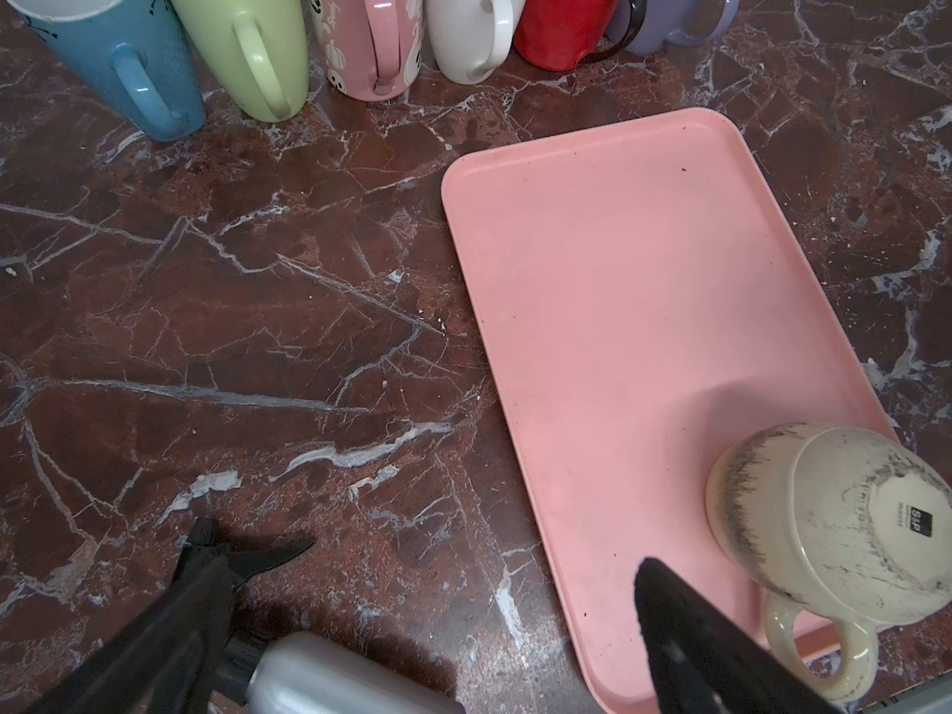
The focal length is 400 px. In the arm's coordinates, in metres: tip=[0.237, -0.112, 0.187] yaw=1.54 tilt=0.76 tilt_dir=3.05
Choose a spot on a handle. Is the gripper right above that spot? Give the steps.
Handle: at (845, 685)
Where the gripper would land: (418, 522)
Offset right in the picture ≈ 0.217 m
Offset up in the picture ≈ -0.072 m
Picture right, in the arm's axes = (cos(yaw), sin(yaw)) = (cos(1.54), sin(1.54)) = (0.031, 1.000)
Picture up, in the arm's axes = (-sin(yaw), cos(yaw)) = (-1.000, 0.031)
Move = offset right × picture right + offset up × picture up = 0.217 × (0.031, 1.000) + (-0.072) × (-1.000, 0.031) = (0.079, 0.215) m
New position = tip + move = (0.237, -0.112) + (0.079, 0.215) = (0.316, 0.103) m
Distance to move = √(0.079² + 0.215²) = 0.229 m
Lined up (within 0.02 m)? 0.229 ≥ 0.02, so no
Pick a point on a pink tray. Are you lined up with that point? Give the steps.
Pink tray: at (663, 335)
Where the gripper would land: (418, 522)
Offset right in the picture ≈ 0.187 m
Offset up in the picture ≈ 0.123 m
Picture right, in the arm's axes = (cos(yaw), sin(yaw)) = (cos(1.54), sin(1.54)) = (0.031, 1.000)
Picture up, in the arm's axes = (-sin(yaw), cos(yaw)) = (-1.000, 0.031)
Move = offset right × picture right + offset up × picture up = 0.187 × (0.031, 1.000) + 0.123 × (-1.000, 0.031) = (-0.117, 0.191) m
New position = tip + move = (0.237, -0.112) + (-0.117, 0.191) = (0.120, 0.079) m
Distance to move = √((-0.117)² + 0.191²) = 0.224 m
Lined up (within 0.02 m)? 0.224 ≥ 0.02, so no
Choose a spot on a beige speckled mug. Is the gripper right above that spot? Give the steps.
Beige speckled mug: at (838, 516)
Where the gripper would land: (418, 522)
Offset right in the picture ≈ 0.207 m
Offset up in the picture ≈ 0.005 m
Picture right, in the arm's axes = (cos(yaw), sin(yaw)) = (cos(1.54), sin(1.54)) = (0.031, 1.000)
Picture up, in the arm's axes = (-sin(yaw), cos(yaw)) = (-1.000, 0.031)
Move = offset right × picture right + offset up × picture up = 0.207 × (0.031, 1.000) + 0.005 × (-1.000, 0.031) = (0.001, 0.207) m
New position = tip + move = (0.237, -0.112) + (0.001, 0.207) = (0.238, 0.095) m
Distance to move = √(0.001² + 0.207²) = 0.207 m
Lined up (within 0.02 m)? 0.207 ≥ 0.02, so no
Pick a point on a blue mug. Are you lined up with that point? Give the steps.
Blue mug: at (119, 40)
Where the gripper would land: (418, 522)
Offset right in the picture ≈ -0.182 m
Offset up in the picture ≈ 0.263 m
Picture right, in the arm's axes = (cos(yaw), sin(yaw)) = (cos(1.54), sin(1.54)) = (0.031, 1.000)
Picture up, in the arm's axes = (-sin(yaw), cos(yaw)) = (-1.000, 0.031)
Move = offset right × picture right + offset up × picture up = -0.182 × (0.031, 1.000) + 0.263 × (-1.000, 0.031) = (-0.269, -0.174) m
New position = tip + move = (0.237, -0.112) + (-0.269, -0.174) = (-0.032, -0.286) m
Distance to move = √((-0.269)² + (-0.174)²) = 0.320 m
Lined up (within 0.02 m)? 0.320 ≥ 0.02, so no
